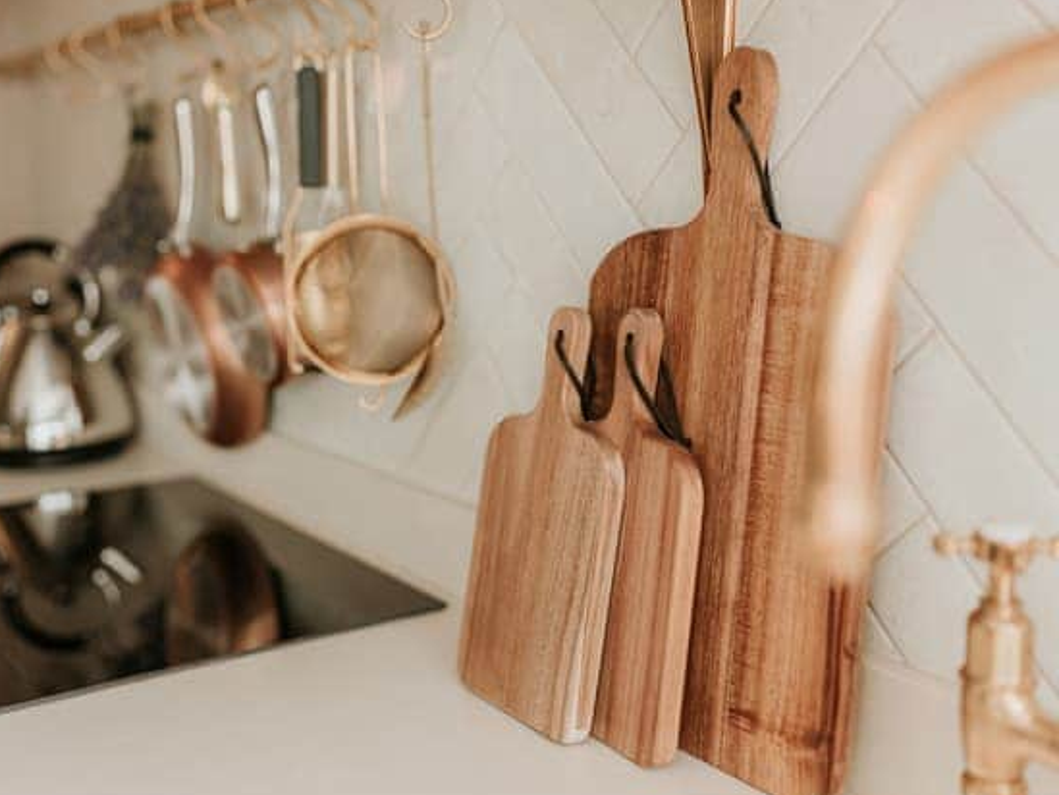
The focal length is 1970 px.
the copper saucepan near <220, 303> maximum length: 0.32 meters
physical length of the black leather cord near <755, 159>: 0.09 meters
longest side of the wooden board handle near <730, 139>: 0.10 meters
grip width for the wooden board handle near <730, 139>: 0.04 meters
